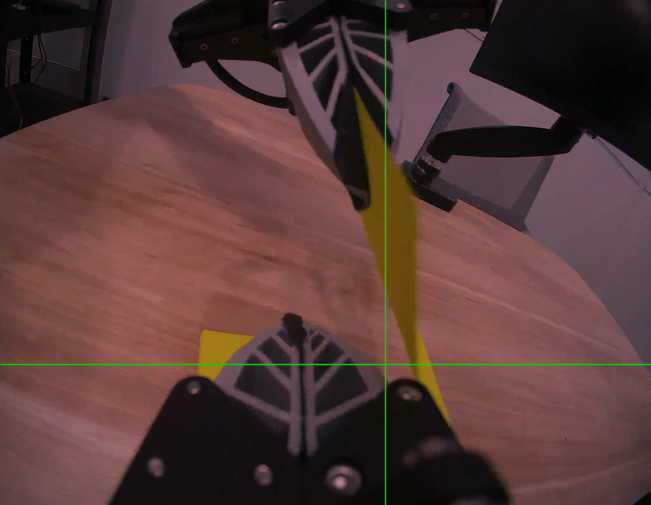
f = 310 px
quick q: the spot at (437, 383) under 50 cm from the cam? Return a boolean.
true

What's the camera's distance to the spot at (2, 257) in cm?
12.4

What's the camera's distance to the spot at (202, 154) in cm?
29.5

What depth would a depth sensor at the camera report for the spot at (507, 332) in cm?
31.0

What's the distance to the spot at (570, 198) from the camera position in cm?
210.3

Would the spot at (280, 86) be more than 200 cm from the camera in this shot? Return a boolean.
false

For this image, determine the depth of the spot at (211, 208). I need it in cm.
23.7

